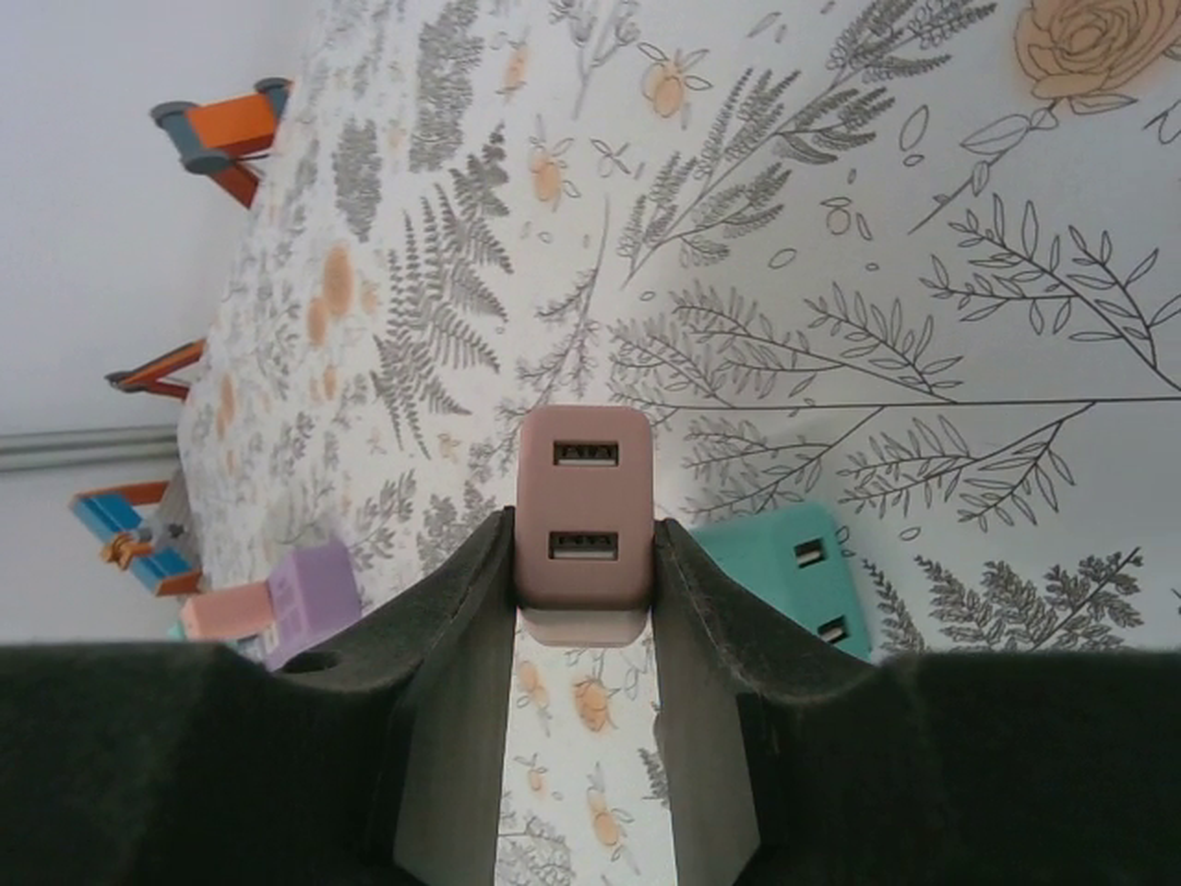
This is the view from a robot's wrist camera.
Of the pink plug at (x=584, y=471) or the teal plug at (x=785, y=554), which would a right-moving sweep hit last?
the teal plug
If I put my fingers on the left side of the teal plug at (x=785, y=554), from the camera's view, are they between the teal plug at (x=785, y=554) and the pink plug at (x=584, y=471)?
yes
